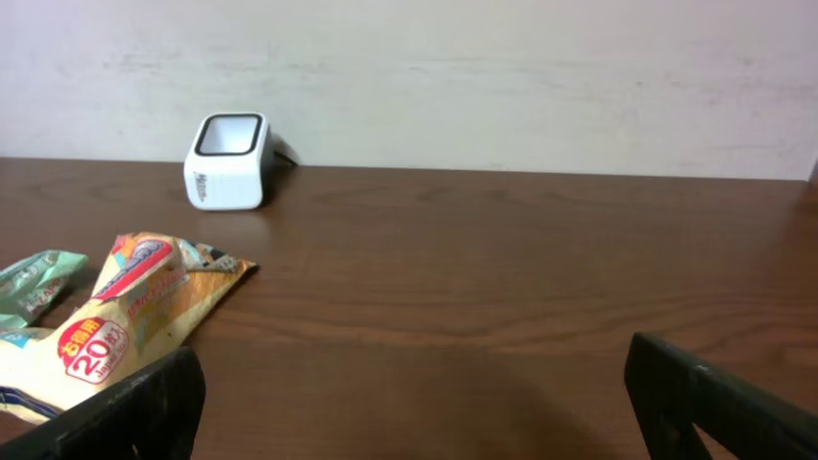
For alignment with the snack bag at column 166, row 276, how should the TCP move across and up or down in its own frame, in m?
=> 0.18 m to the left, then 0.09 m down
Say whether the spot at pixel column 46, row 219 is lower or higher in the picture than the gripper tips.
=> Higher
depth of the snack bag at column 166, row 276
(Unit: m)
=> About 0.31 m
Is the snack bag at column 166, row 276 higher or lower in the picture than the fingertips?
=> Higher
